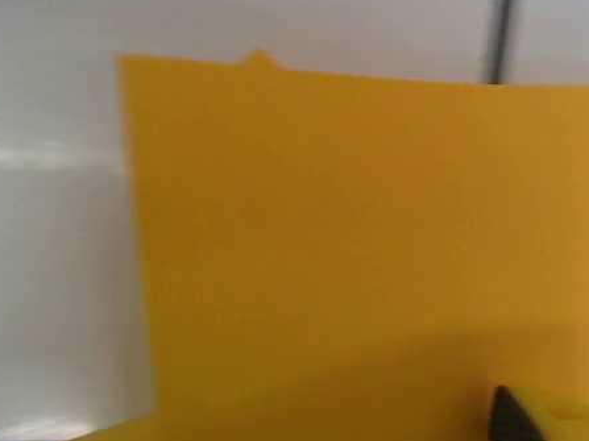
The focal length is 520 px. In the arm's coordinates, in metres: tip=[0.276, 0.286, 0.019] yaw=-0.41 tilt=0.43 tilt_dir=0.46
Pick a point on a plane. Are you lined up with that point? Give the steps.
Plane: at (376, 258)
Where the gripper would land: (369, 411)
Offset right in the picture ≈ 0.003 m
Offset up in the picture ≈ 0.028 m
Picture right, in the arm's axes = (cos(yaw), sin(yaw)) = (cos(-0.41), sin(-0.41)) = (0.917, -0.399)
Picture up, in the arm's axes = (-sin(yaw), cos(yaw)) = (0.399, 0.917)
Move = offset right · picture right + offset up · picture up = 0.003 · (0.917, -0.399) + 0.028 · (0.399, 0.917) = (0.014, 0.024) m
New position = tip + move = (0.276, 0.286) + (0.014, 0.024) = (0.290, 0.310) m
Distance to move = √(0.014² + 0.024²) = 0.028 m
Lined up (within 0.02 m)? 0.028 ≥ 0.02, so no
